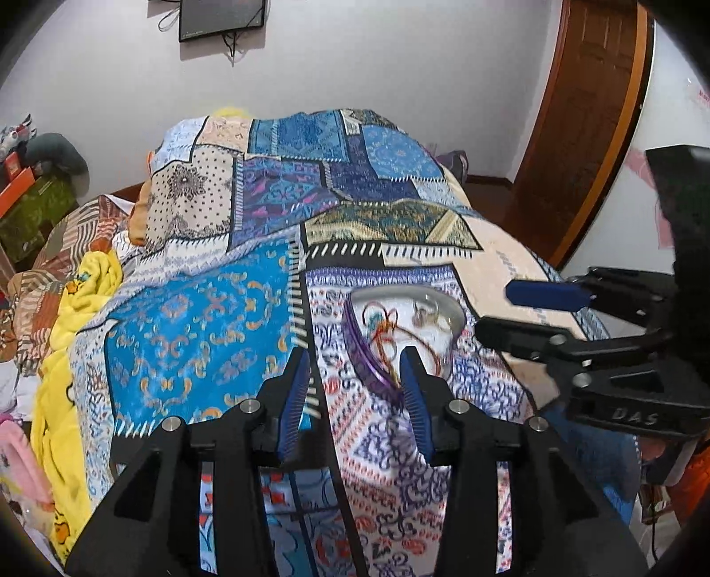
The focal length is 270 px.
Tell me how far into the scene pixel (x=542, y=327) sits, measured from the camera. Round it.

10 cm

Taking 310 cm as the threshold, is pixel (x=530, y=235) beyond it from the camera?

no

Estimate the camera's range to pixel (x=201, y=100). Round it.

94 cm

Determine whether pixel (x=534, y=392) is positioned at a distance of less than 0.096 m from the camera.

no

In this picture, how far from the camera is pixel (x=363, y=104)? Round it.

125 cm

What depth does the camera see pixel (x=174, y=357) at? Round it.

19 cm

